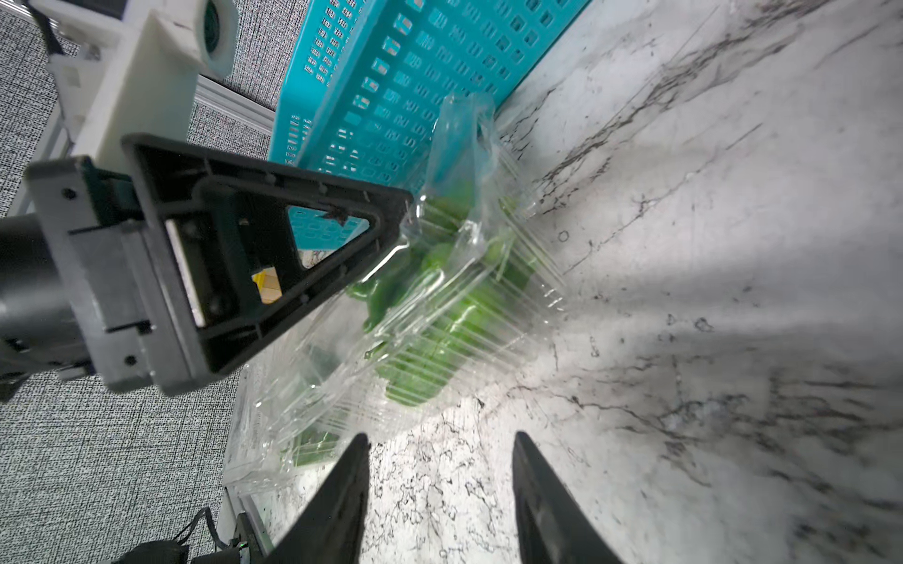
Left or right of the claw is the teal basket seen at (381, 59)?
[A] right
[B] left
B
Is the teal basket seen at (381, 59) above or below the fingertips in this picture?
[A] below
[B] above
B
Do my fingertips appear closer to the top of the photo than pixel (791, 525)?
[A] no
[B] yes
B
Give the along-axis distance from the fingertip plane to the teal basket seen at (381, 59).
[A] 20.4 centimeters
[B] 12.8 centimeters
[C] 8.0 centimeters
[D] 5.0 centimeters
B
